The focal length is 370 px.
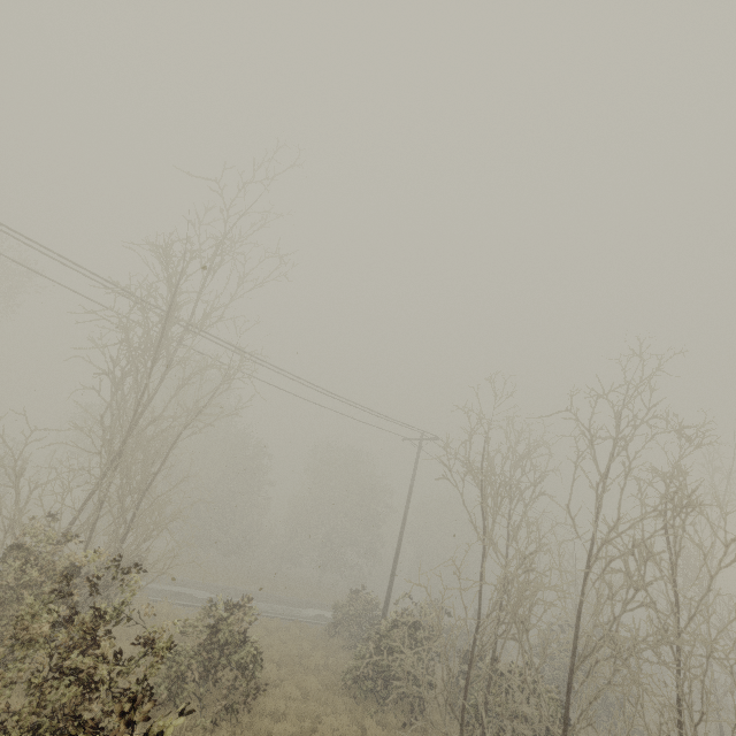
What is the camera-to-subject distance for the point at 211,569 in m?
32.5

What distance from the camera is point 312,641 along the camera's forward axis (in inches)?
771

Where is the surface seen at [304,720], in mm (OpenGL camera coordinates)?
(-1912, -10558, -11023)

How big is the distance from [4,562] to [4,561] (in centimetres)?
3

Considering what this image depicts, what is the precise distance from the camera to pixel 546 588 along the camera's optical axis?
8.84 metres

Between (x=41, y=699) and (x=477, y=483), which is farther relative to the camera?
(x=477, y=483)

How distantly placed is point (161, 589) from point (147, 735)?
21.3 metres

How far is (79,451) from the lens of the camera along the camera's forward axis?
32188 millimetres

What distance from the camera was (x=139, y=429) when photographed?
13.3m

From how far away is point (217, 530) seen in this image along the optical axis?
32.9 metres

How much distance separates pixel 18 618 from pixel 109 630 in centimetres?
129

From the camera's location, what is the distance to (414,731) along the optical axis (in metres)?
12.1

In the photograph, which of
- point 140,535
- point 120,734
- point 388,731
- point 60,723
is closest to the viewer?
point 120,734

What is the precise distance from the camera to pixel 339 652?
19219mm

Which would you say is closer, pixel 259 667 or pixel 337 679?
pixel 259 667

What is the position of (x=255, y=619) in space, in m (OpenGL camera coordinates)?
(-3.45, -7.72, -11.31)

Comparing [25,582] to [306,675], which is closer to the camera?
[25,582]

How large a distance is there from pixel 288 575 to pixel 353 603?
84.7 ft

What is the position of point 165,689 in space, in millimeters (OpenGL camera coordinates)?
(-5192, -8223, -9414)

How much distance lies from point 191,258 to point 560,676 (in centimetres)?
2345

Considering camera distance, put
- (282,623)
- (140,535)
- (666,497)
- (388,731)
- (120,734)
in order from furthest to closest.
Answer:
1. (282,623)
2. (140,535)
3. (388,731)
4. (666,497)
5. (120,734)
